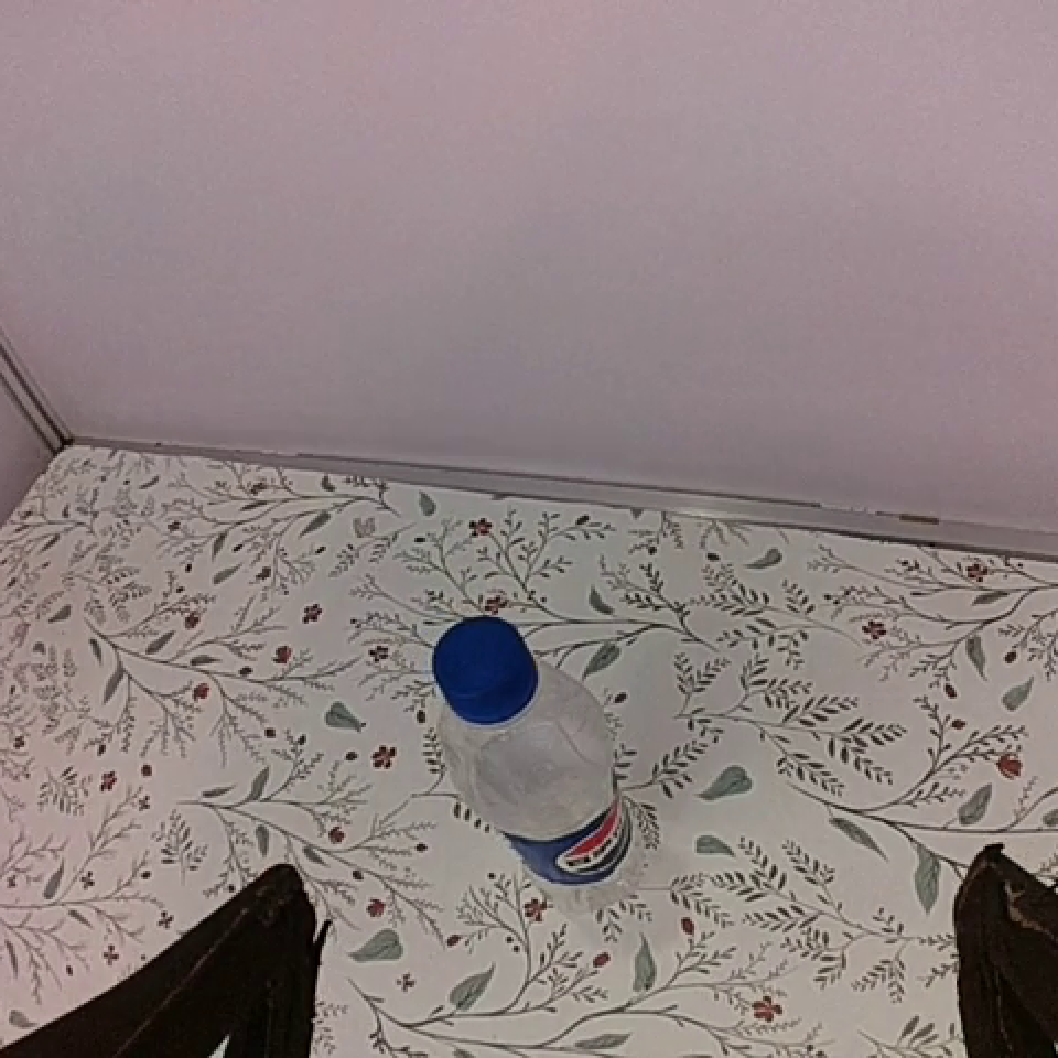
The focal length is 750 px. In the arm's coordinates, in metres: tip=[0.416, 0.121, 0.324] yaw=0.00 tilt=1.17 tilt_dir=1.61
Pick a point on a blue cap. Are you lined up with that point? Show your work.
Blue cap: at (486, 673)
Where the gripper would land if lowered straight down: (703, 1029)
Error right in the picture ≈ -0.051 m
Error up in the picture ≈ 0.089 m
Picture right, in the arm's axes = (cos(yaw), sin(yaw)) = (cos(0.00), sin(0.00)) = (1.000, 0.000)
Picture up, in the arm's axes = (-sin(yaw), cos(yaw)) = (0.000, 1.000)
Move = error right × picture right + error up × picture up = -0.051 × (1.000, 0.000) + 0.089 × (0.000, 1.000) = (-0.051, 0.089) m
New position = tip + move = (0.416, 0.121) + (-0.051, 0.089) = (0.365, 0.210) m
Length of the move = √((-0.051)² + 0.089²) = 0.103 m
Lined up (within 0.02 m)? 0.103 ≥ 0.02, so no
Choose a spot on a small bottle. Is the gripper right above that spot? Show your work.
Small bottle: at (525, 739)
Where the gripper would land if lowered straight down: (703, 1029)
Error right in the picture ≈ -0.046 m
Error up in the picture ≈ 0.082 m
Picture right, in the arm's axes = (cos(yaw), sin(yaw)) = (cos(0.00), sin(0.00)) = (1.000, 0.000)
Picture up, in the arm's axes = (-sin(yaw), cos(yaw)) = (0.000, 1.000)
Move = error right × picture right + error up × picture up = -0.046 × (1.000, 0.000) + 0.082 × (0.000, 1.000) = (-0.046, 0.082) m
New position = tip + move = (0.416, 0.121) + (-0.046, 0.082) = (0.370, 0.203) m
Length of the move = √((-0.046)² + 0.082²) = 0.094 m
Lined up (within 0.02 m)? 0.094 ≥ 0.02, so no
